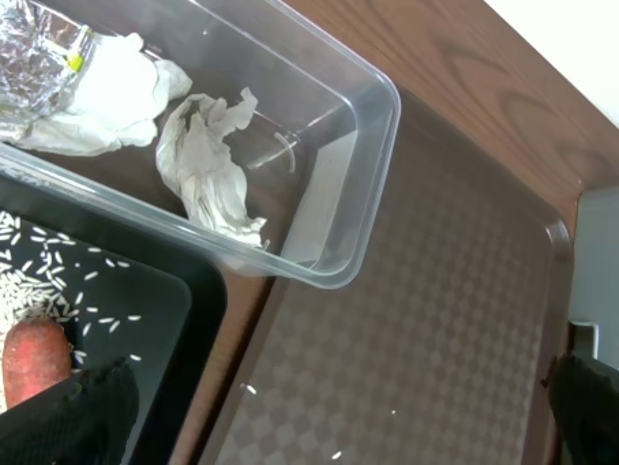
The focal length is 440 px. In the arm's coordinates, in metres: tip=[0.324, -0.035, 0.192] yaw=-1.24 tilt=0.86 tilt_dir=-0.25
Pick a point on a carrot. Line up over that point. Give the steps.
Carrot: pixel (34, 344)
Spot straight below the gripper: (155, 340)
Gap right in the picture: about -0.059 m
Gap up in the picture: about -0.001 m
Picture right, in the arm's axes = (cos(yaw), sin(yaw)) = (cos(-1.24), sin(-1.24)) = (0.325, -0.946)
Picture up, in the arm's axes = (-sin(yaw), cos(yaw)) = (0.946, 0.325)
Move = gap right * picture right + gap up * picture up = -0.059 * (0.325, -0.946) + (-0.001) * (0.946, 0.325) = (-0.020, 0.055) m
New position = tip + move = (0.324, -0.035) + (-0.020, 0.055) = (0.304, 0.020) m
Length of the move = sqrt((-0.020)^2 + 0.055^2) = 0.059 m
Lined up before the move (within 0.02 m)? 0.059 >= 0.02, so no
